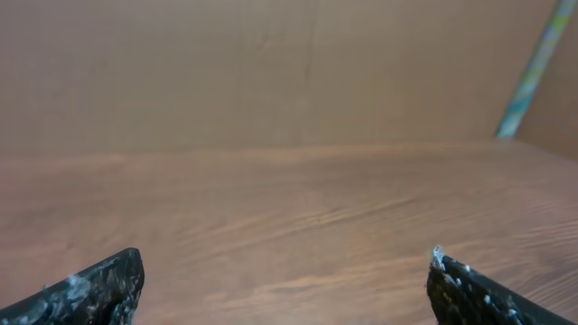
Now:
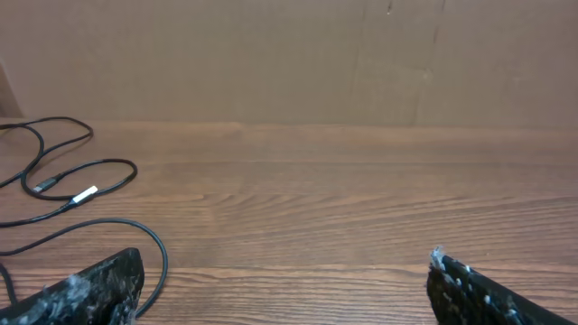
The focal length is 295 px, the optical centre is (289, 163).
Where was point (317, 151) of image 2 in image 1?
[205, 178]
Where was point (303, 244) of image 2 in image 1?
[185, 279]
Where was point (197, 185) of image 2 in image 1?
[60, 230]
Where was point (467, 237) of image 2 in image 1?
[340, 246]
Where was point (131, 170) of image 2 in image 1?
out of view
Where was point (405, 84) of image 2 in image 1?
[288, 108]
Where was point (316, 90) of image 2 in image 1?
[202, 116]
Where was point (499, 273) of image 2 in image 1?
[365, 274]
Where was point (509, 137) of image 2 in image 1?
[377, 151]
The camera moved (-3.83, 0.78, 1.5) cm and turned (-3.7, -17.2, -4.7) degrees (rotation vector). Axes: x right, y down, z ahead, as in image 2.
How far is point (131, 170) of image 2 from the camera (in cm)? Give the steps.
Match in image 1: out of view, so can't triangulate
Estimated depth ~ 44.5 cm
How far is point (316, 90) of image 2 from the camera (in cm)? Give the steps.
Match in image 1: (202, 116)
Lens distortion: small
With the camera's turn undone = (202, 116) rotated by (3.7, 17.2, 4.7) degrees = (297, 95)
Disparity in x = 297 - 316 = -19 px
Pixels from centre = 297 - 289 = 8 px
Depth = (focal length * move right - pixels from centre * move ahead) / disparity = (295 * (-3.83) - 8 * 1.5) / (-19) = (-1129.85 - 12) / (-19) = -1141.85 / (-19) = 60.1 cm
